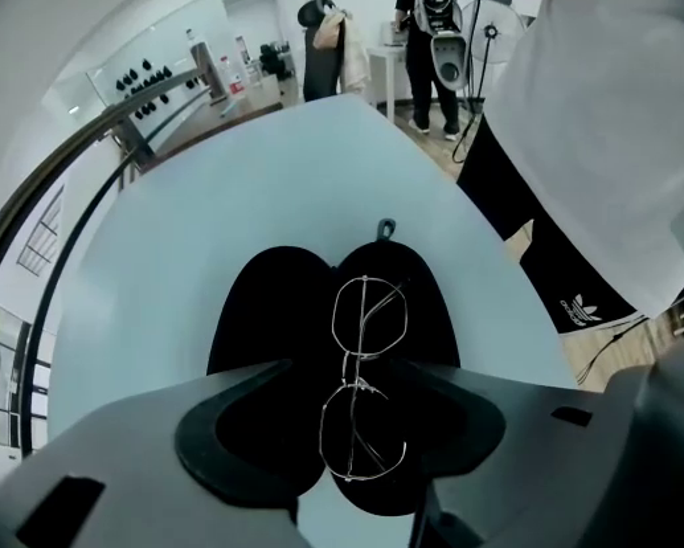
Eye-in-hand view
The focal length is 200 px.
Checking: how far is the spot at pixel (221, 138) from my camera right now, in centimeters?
35.5 centimeters or so.
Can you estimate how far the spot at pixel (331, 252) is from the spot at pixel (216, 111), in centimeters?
I'd say 88.4 centimeters.
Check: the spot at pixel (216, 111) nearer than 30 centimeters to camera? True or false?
False
